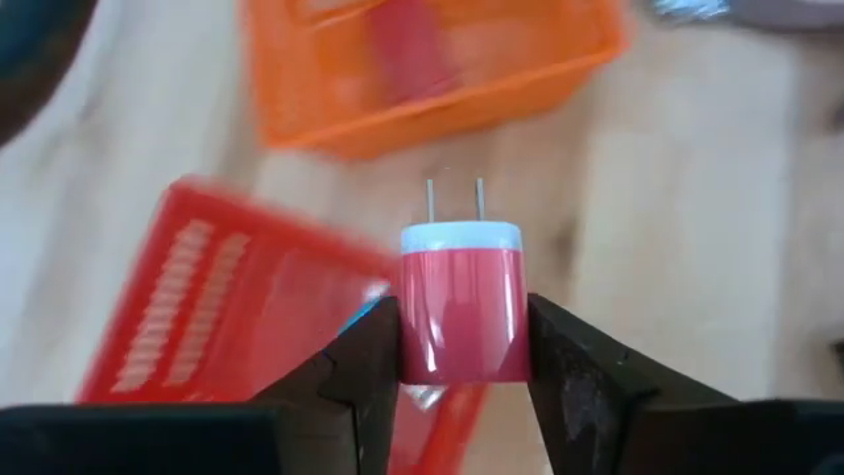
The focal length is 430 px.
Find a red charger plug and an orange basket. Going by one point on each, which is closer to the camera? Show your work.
Red charger plug: pixel (460, 310), depth: about 8.8 cm
Orange basket: pixel (528, 90), depth: about 18.2 cm
Depths: 8.8 < 18.2
Closer: red charger plug
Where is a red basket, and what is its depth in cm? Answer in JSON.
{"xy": [226, 317], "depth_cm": 22.6}
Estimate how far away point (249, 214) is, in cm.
19.3
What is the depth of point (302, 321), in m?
0.222
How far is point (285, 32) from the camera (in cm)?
20.7
